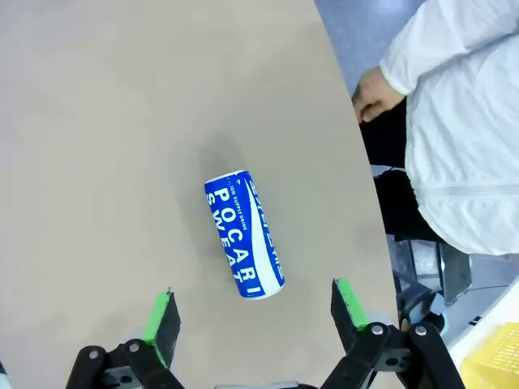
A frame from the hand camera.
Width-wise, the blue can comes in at 4.9 cm.
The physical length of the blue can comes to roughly 12.9 cm.
